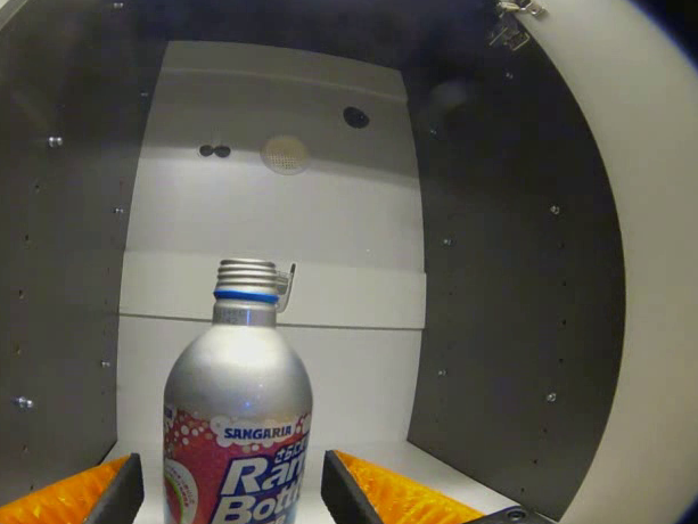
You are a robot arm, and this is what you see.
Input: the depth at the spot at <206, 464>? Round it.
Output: 4 inches
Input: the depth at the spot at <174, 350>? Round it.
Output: 12 inches
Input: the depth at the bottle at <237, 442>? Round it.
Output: 4 inches
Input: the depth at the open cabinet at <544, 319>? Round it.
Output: 10 inches
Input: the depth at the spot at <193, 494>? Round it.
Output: 4 inches
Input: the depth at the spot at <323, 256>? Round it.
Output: 15 inches
